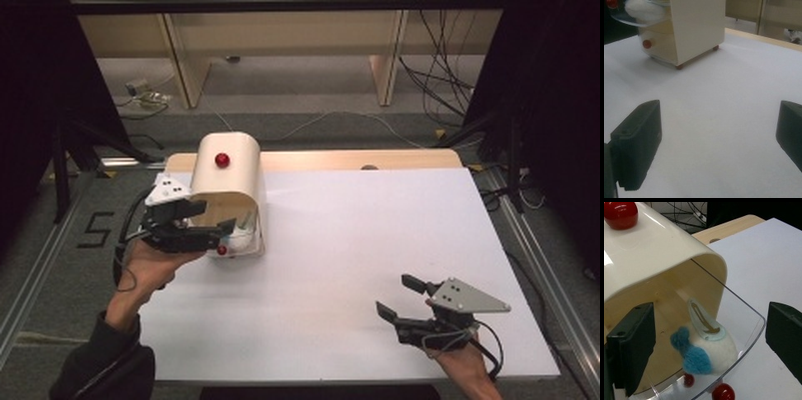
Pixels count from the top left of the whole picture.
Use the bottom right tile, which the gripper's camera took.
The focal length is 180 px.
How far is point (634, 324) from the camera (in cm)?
7.5
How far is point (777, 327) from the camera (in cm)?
9.0
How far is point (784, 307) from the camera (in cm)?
9.1
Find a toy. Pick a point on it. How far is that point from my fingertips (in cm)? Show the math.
Where the fingertips would meet: at (711, 313), depth ≈ 11.4 cm
Toy: at (707, 352), depth ≈ 15.2 cm
Forward = object depth - fingertip depth = 15.2 - 11.4 = 3.8 cm
Right of the fingertips ≈ 0.0 cm
Down from the fingertips ≈ 3.6 cm
Straight-line distance = √(forward² + right² + down²) = √(3.8² + 0.0² + 3.6²) = 5.2 cm
